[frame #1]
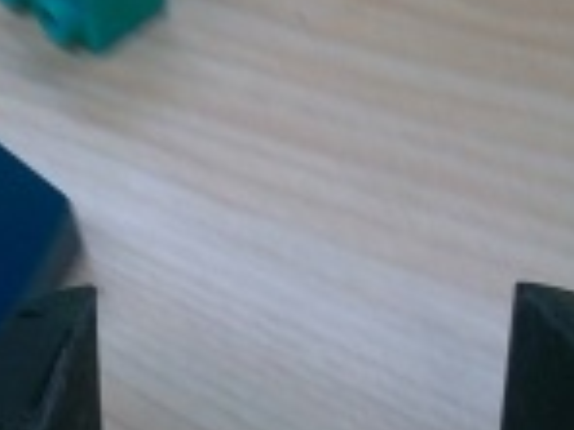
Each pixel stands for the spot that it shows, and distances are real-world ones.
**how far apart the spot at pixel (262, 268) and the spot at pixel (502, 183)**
About 44 mm.

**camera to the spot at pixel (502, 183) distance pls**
It's roughly 145 mm from the lens.

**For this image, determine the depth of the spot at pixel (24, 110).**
It's 151 mm away.

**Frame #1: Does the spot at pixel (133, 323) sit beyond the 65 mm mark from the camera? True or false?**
True

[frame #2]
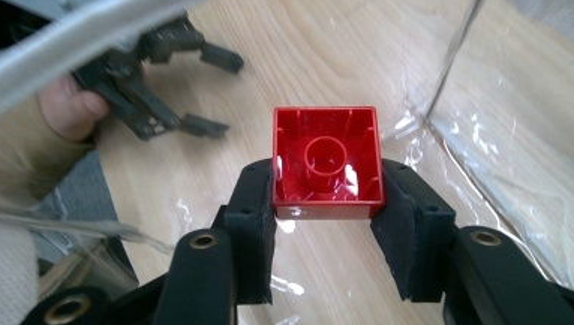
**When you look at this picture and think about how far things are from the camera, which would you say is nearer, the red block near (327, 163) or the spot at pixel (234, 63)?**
The red block near (327, 163), it seems.

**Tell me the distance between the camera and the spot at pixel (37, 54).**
Depth: 89 mm.

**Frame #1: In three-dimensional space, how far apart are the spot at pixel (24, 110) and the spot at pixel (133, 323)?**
It's about 49 mm.

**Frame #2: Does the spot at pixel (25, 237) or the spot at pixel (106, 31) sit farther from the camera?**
That's the spot at pixel (25, 237).

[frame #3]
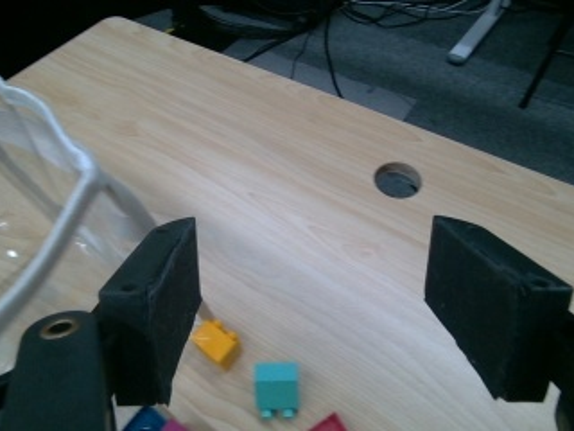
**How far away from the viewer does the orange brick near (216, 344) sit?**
It's roughly 293 mm from the lens.

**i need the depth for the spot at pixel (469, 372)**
Estimated at 304 mm.

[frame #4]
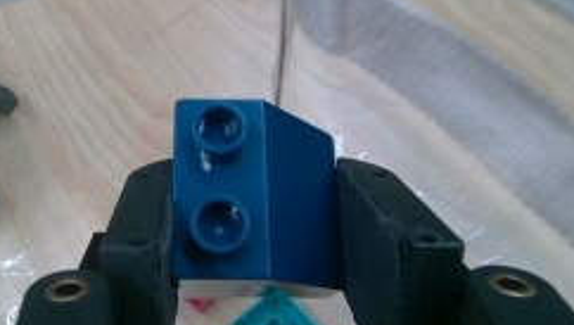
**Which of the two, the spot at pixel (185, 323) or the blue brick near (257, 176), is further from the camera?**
The spot at pixel (185, 323), it's more distant.

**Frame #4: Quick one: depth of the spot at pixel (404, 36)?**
Depth: 153 mm.

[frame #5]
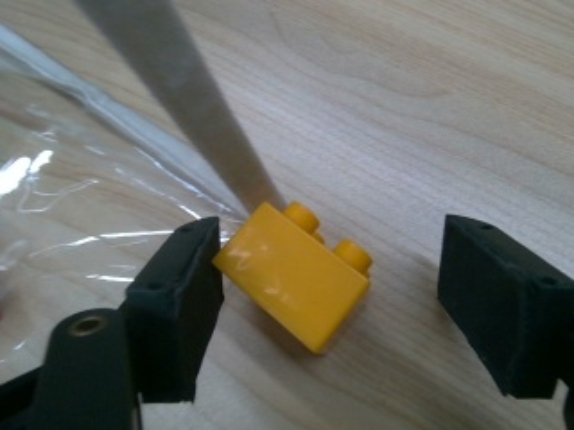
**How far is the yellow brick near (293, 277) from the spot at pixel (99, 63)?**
Approximately 132 mm.

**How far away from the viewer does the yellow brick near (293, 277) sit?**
I'd say 86 mm.

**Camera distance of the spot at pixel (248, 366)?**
Somewhere near 111 mm.

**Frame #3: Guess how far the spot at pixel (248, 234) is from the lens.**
Its depth is about 384 mm.

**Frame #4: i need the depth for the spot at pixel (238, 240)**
Approximately 85 mm.

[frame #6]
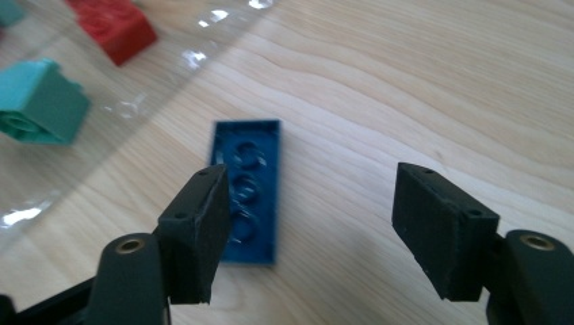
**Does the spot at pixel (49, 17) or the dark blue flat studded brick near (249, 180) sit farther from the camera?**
The spot at pixel (49, 17) sits farther back.

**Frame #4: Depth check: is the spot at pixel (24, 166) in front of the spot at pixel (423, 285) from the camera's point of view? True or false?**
False

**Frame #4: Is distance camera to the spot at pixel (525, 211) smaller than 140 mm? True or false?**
False

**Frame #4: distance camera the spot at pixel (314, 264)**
About 95 mm from the camera.

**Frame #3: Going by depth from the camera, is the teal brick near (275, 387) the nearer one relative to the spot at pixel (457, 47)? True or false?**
True

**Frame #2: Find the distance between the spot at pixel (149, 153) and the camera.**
Roughly 318 mm.

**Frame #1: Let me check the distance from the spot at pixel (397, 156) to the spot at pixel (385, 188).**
I'd say 7 mm.

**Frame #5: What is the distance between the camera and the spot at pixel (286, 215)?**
About 87 mm.

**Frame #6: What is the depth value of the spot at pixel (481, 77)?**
The camera is 153 mm from the spot at pixel (481, 77).

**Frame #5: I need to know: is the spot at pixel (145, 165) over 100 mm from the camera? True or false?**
True

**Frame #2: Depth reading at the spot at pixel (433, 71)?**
Roughly 279 mm from the viewpoint.

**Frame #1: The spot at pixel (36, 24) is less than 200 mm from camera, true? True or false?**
True

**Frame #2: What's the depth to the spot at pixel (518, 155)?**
The camera is 243 mm from the spot at pixel (518, 155).

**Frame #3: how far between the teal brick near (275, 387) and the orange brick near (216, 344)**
About 54 mm apart.

